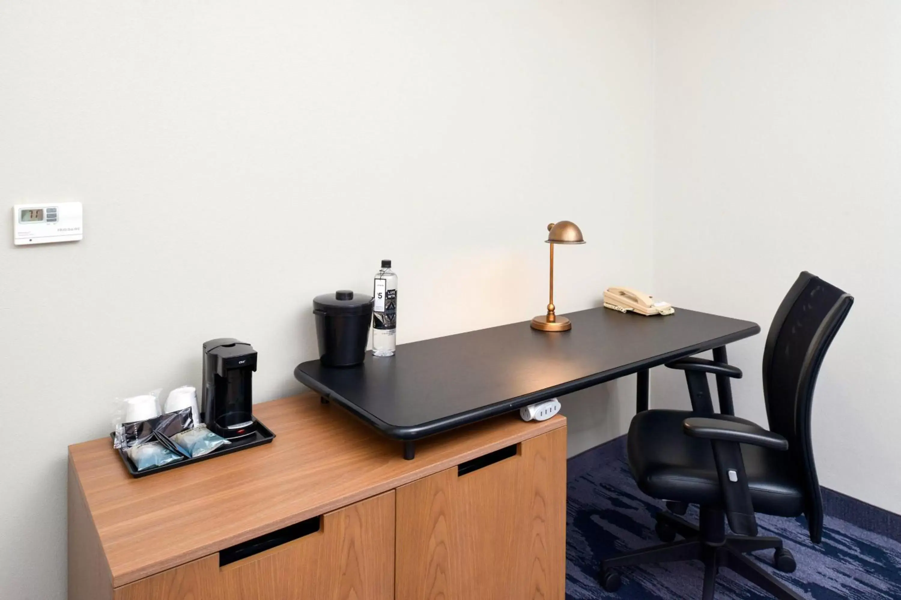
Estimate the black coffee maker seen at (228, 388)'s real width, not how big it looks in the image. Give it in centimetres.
11.2 centimetres

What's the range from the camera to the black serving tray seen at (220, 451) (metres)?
1.631 metres

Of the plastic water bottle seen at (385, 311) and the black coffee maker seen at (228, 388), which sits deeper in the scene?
the plastic water bottle

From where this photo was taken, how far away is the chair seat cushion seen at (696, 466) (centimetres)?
199.4 centimetres

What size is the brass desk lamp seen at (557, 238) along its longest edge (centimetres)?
36.0 centimetres

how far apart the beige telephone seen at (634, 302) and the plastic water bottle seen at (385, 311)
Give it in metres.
1.117 metres

